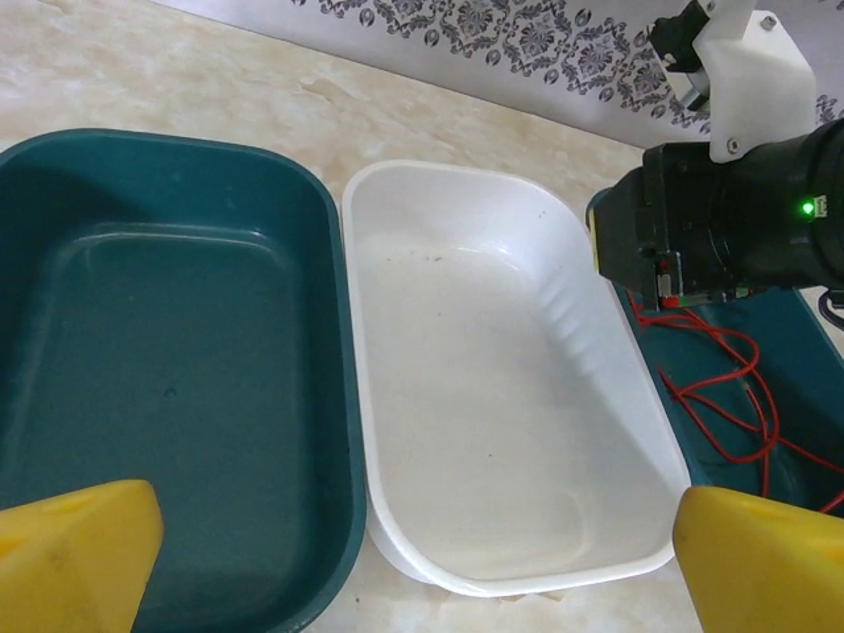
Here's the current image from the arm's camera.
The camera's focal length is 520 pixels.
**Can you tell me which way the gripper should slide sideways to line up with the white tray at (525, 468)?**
right

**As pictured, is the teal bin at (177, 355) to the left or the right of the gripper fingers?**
left

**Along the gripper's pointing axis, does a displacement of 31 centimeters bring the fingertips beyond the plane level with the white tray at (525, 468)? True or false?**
True.

